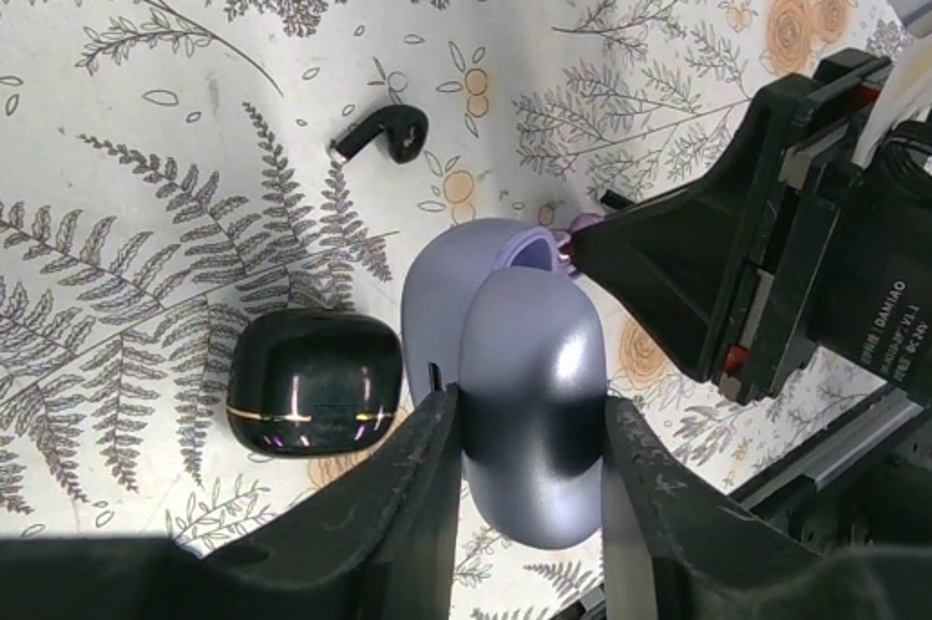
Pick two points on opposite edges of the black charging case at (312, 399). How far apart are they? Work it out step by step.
True size ≈ 4.3 cm
Opposite edges: (309, 456), (319, 310)
Size in the image = √((319 − 309)² + (456 − 310)²) = 146 px
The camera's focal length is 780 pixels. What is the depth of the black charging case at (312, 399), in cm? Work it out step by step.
Distance = focal length × true size / size in the image = 780 × 4.3 / 146 = 23.0 cm
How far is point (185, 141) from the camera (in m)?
0.212
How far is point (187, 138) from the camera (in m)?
0.212
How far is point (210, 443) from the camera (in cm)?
23.1
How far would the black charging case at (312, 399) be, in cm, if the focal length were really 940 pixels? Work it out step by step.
Distance = focal length × true size / size in the image = 940 × 4.3 / 146 = 27.7 cm
